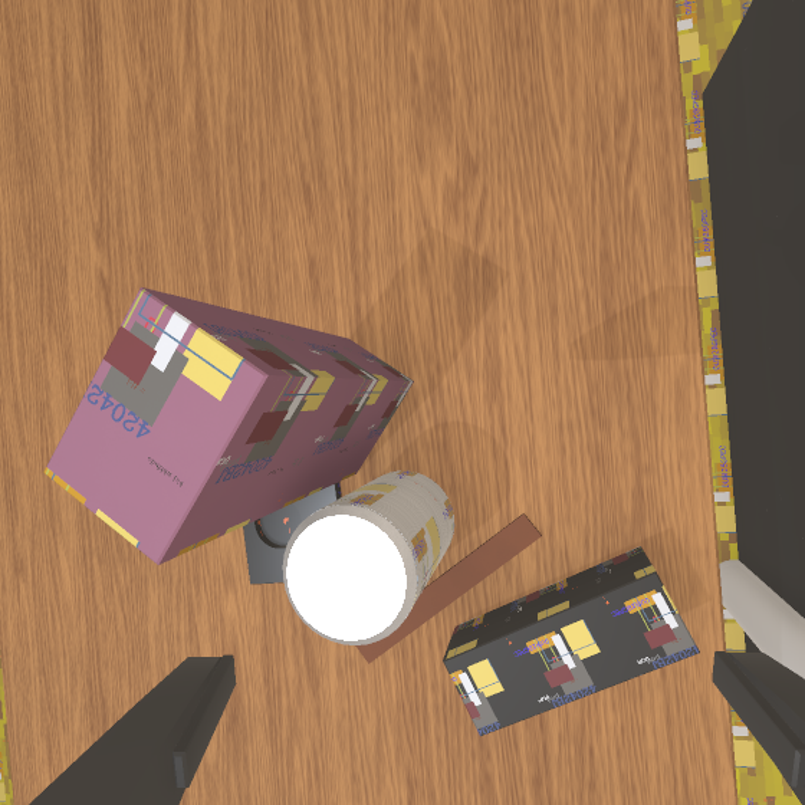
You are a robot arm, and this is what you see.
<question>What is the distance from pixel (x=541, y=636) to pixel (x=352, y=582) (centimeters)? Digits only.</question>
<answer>11.9</answer>
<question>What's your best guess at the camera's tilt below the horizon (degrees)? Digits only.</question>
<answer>76</answer>
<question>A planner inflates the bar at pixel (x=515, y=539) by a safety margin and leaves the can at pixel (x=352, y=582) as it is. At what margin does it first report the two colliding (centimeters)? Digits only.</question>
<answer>1.0</answer>
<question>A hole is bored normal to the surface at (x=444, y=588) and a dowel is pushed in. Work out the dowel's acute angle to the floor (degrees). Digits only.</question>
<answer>90</answer>
